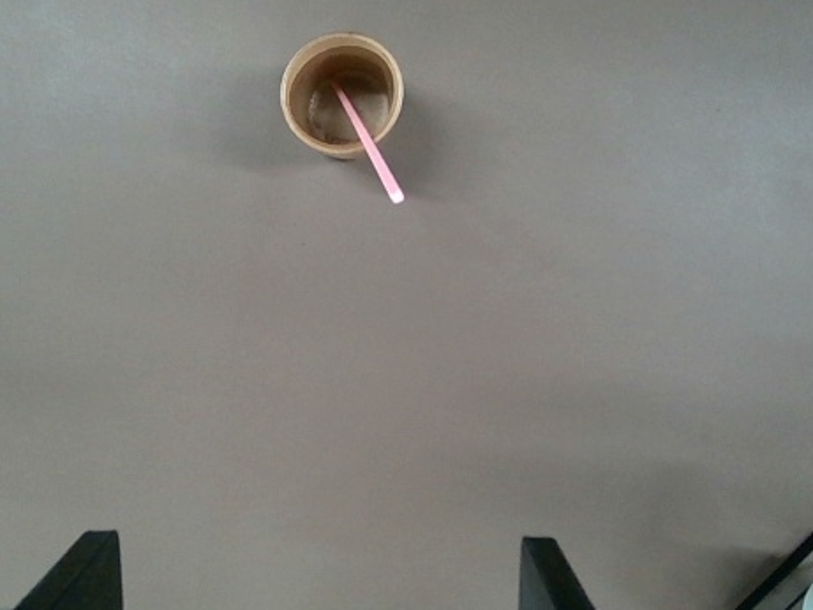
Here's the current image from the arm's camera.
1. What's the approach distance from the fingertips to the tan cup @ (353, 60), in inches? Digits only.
14.6
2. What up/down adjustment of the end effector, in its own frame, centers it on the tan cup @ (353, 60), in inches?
up: 7.8
